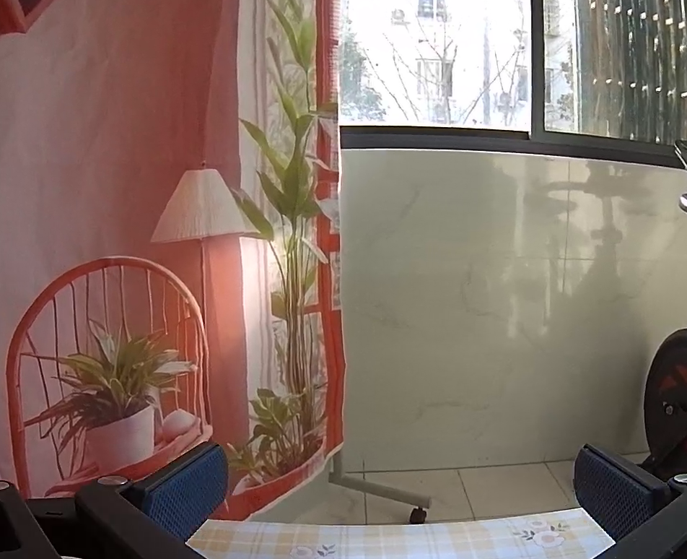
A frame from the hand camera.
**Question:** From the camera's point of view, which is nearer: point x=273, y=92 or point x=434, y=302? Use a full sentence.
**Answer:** In this photo, of point x=273, y=92 and point x=434, y=302, the one closer to the camera is point x=273, y=92.

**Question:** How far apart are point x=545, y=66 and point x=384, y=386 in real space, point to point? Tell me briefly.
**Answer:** The distance separating point x=545, y=66 and point x=384, y=386 is roughly 113 cm.

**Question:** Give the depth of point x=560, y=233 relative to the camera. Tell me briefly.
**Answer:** Point x=560, y=233 sits 150 cm from the camera.

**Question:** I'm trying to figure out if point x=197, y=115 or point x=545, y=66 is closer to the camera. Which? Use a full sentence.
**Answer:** Point x=197, y=115 and point x=545, y=66 differ in depth, and the closer of them is point x=197, y=115.

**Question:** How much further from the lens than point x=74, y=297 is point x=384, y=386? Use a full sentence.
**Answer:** Subtracting the depth of point x=74, y=297 from that of point x=384, y=386 gives 86 cm.

